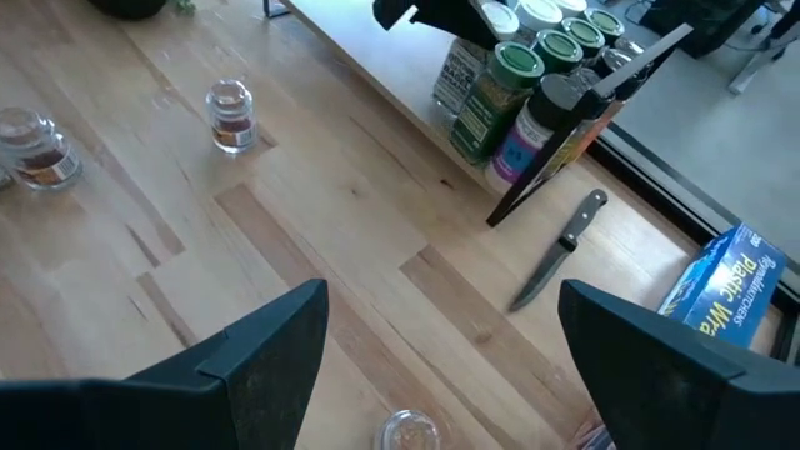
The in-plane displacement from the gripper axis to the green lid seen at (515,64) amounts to 7.6 centimetres right and 6.4 centimetres up.
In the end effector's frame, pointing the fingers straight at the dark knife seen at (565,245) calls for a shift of 15.6 centimetres right and 11.4 centimetres down.
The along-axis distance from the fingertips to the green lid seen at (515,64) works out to 25.7 centimetres.
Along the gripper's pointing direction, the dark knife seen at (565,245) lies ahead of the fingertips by 29.9 centimetres.
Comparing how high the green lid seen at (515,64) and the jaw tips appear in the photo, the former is higher.
